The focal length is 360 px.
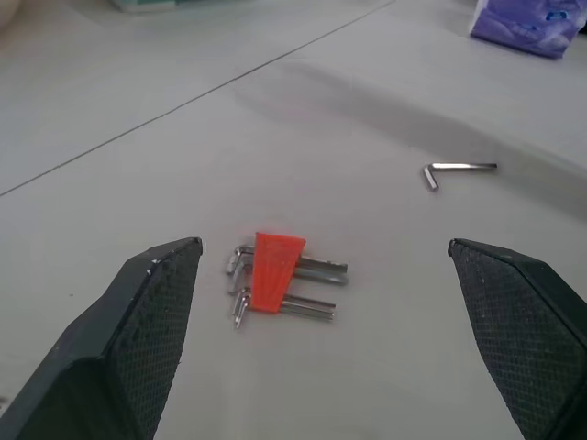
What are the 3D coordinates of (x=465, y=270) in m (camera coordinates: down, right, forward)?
(0.013, 0.046, 0.096)

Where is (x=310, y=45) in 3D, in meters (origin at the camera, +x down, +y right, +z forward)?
(-0.203, 0.018, 0.411)

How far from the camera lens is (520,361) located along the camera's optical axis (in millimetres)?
71

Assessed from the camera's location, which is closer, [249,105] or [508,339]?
[508,339]

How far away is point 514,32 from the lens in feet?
1.587

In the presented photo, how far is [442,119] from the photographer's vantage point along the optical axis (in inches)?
13.22

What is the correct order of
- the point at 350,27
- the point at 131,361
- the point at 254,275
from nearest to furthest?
the point at 131,361, the point at 254,275, the point at 350,27

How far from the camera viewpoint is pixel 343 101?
0.336 metres

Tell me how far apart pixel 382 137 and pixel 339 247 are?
0.422 ft

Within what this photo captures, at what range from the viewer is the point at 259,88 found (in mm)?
332

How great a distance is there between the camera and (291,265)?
0.655 ft

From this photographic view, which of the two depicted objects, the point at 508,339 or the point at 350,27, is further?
the point at 350,27

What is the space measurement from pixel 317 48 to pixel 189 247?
379mm

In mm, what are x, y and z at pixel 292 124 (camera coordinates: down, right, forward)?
(-82, -2, 301)

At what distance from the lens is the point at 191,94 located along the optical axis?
0.312m

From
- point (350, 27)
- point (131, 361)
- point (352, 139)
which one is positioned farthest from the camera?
point (350, 27)

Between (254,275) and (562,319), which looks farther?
(254,275)

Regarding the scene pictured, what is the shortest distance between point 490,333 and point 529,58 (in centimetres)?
54.8

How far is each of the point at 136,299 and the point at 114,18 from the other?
454 millimetres

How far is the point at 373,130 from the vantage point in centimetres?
30.9

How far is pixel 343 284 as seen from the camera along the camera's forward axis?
0.201 meters

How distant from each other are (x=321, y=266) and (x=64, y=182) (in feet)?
0.566
